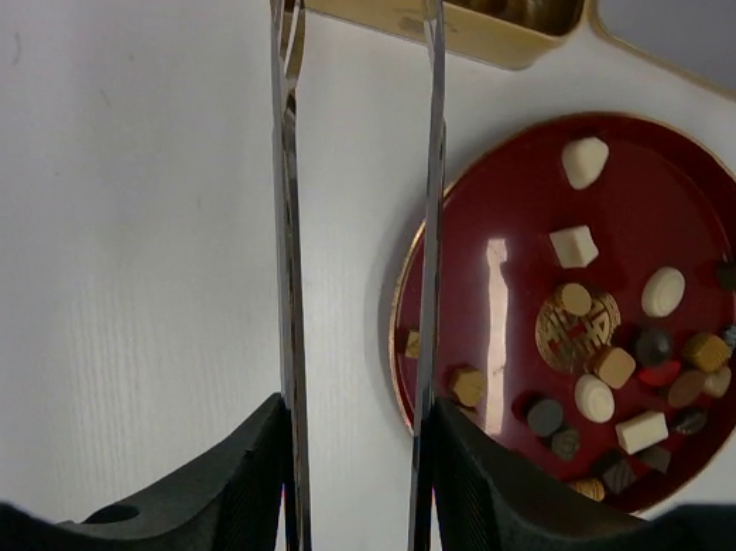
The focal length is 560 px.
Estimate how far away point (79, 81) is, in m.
0.33
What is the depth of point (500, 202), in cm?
39.0
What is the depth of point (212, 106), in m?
0.35
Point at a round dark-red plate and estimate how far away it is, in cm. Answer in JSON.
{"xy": [666, 206], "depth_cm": 41.2}
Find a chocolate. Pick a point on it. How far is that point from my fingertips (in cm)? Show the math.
Where the fingertips would meet: pixel (357, 405), depth: about 14.9 cm
Chocolate: pixel (653, 348), depth: about 40.8 cm
Ahead = object depth - fingertip depth = 40.8 - 14.9 = 25.9 cm
Right of the fingertips: about 21.3 cm
Down from the fingertips: about -1.1 cm
Total distance = sqrt(ahead^2 + right^2 + down^2) = sqrt(25.9^2 + 21.3^2 + (-1.1)^2) = 33.6 cm
